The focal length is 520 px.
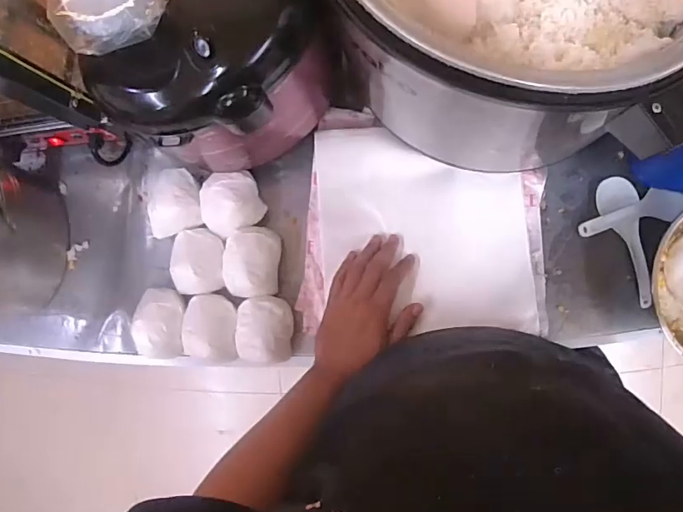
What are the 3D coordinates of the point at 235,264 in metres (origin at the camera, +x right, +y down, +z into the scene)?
(-0.123, 0.011, 0.588)

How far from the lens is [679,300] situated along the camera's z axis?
568mm

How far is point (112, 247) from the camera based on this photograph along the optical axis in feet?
2.15

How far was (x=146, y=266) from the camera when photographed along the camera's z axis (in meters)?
0.64

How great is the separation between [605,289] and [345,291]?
32.6 cm

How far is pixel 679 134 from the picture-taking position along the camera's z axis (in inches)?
11.87

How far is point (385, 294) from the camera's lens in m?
0.58

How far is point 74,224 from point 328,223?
0.38m

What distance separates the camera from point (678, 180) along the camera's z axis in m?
0.54

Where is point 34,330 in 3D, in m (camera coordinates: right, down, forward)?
(-0.475, 0.113, 0.669)

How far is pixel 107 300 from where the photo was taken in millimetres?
644

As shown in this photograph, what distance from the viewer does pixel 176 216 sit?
0.60 metres

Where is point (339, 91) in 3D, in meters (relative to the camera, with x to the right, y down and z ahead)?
(-0.008, -0.194, 0.594)

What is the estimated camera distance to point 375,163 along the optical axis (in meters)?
0.62
